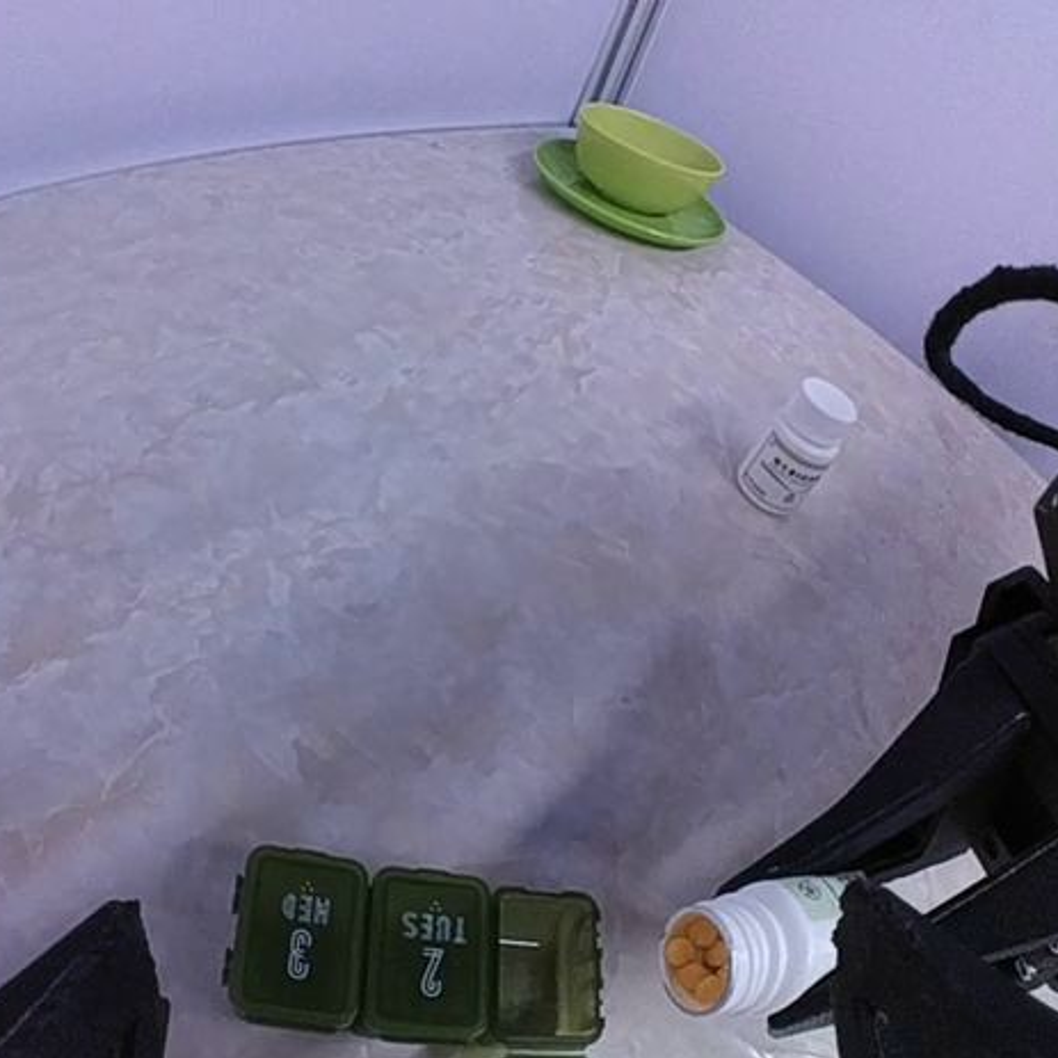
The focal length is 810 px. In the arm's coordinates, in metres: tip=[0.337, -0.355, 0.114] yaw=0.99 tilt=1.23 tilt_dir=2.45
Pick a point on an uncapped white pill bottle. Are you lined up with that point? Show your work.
Uncapped white pill bottle: pixel (748, 949)
Where the gripper would land, going straight down: (385, 1037)
Error right in the picture ≈ 0.056 m
Error up in the picture ≈ 0.007 m
Picture right, in the arm's axes = (cos(yaw), sin(yaw)) = (cos(0.99), sin(0.99)) = (0.549, 0.836)
Picture up, in the arm's axes = (-sin(yaw), cos(yaw)) = (-0.836, 0.549)
Move = error right × picture right + error up × picture up = 0.056 × (0.549, 0.836) + 0.007 × (-0.836, 0.549) = (0.025, 0.051) m
Goal = tip + move = (0.337, -0.355) + (0.025, 0.051) = (0.362, -0.304) m
Length of the move = √(0.025² + 0.051²) = 0.057 m
Lined up (within 0.02 m)? 0.057 ≥ 0.02, so no
